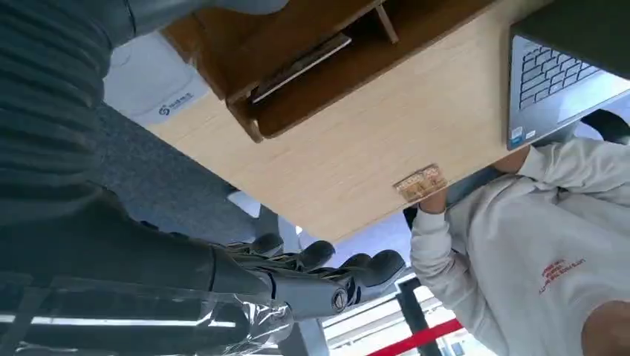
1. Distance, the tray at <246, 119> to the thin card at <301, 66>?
approximately 48 mm
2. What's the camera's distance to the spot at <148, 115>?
approximately 287 mm
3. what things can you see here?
robot hand, table, brown wooden box, laptop, person, small patterned card
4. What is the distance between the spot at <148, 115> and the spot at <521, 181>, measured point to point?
approximately 849 mm
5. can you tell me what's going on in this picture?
a dark robot arm with a fingered hand is next to a light wood table, where someone in a pale sweatshirt sits by a laptop with a hand at a small brown patterned card.
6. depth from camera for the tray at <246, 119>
approximately 197 mm
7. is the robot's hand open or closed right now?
looks open, fingers stretched out
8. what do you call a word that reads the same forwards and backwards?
it's called a palindrome.
